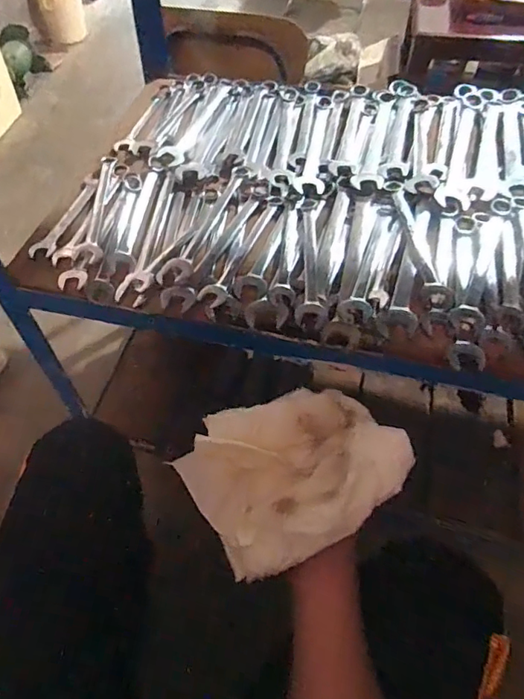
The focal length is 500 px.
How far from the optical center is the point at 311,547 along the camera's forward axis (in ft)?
1.63

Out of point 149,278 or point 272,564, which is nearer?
point 272,564

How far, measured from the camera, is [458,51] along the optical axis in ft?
5.42

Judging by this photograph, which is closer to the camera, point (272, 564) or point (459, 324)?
point (272, 564)

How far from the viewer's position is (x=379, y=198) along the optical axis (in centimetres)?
71.2

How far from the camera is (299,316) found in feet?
1.95

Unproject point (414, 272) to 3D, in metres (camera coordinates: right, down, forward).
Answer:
(0.187, -0.097, 0.633)

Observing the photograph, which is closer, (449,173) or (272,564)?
(272,564)

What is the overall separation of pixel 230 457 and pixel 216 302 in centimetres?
19.7

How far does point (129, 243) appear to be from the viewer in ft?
2.24

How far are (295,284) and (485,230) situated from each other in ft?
0.85

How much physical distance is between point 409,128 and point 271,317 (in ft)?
1.45

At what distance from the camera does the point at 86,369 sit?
1.36 meters

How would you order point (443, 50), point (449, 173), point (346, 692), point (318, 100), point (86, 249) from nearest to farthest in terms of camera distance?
point (346, 692) < point (86, 249) < point (449, 173) < point (318, 100) < point (443, 50)

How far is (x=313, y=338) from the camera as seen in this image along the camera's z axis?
0.59 m

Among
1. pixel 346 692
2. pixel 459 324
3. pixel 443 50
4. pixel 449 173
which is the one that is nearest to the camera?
pixel 346 692

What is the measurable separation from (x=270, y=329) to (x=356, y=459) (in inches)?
7.00

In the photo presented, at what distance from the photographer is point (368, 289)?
62.1cm

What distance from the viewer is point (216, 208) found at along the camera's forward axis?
0.72 m

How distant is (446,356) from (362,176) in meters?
0.31

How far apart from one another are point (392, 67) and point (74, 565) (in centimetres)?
191.8

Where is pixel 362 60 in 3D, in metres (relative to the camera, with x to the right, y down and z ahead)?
(0.366, -1.074, 1.858)

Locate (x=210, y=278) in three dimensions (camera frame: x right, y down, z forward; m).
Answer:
(-0.069, -0.094, 0.650)
